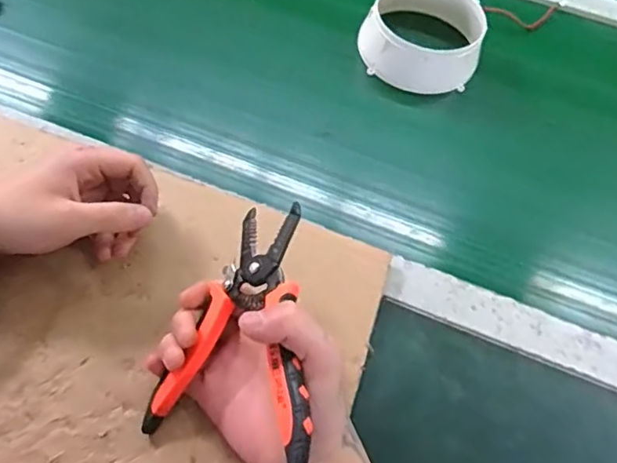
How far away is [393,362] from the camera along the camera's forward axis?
431mm

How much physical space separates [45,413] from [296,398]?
184 millimetres

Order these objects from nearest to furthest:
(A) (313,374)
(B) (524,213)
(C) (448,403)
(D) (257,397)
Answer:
(A) (313,374), (D) (257,397), (C) (448,403), (B) (524,213)

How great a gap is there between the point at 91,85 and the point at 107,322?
0.877 feet

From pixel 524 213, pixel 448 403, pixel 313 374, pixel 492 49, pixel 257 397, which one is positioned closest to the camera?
pixel 313 374

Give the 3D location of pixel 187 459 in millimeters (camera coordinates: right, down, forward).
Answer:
(-78, 145, 374)

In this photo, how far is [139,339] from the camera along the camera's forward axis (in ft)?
1.331

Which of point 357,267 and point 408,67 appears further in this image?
point 408,67

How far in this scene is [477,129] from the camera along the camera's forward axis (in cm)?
58.1

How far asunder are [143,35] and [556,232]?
45.1 centimetres

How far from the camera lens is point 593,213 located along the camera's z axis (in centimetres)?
54.5

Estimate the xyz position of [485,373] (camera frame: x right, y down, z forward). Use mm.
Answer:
(129, 103, 441)

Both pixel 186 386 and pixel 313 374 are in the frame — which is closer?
pixel 313 374

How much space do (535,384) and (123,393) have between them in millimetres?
294

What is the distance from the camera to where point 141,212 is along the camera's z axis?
40.2 cm

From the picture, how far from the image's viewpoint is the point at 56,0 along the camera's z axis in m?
0.584

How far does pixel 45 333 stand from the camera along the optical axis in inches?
15.66

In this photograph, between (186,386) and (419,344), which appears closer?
(186,386)

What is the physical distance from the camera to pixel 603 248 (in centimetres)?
52.5

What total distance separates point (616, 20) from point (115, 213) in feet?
2.019

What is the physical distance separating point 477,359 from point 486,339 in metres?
0.018

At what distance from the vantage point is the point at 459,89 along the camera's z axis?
1.943 feet

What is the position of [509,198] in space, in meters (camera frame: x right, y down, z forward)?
(0.187, -0.032, 0.546)
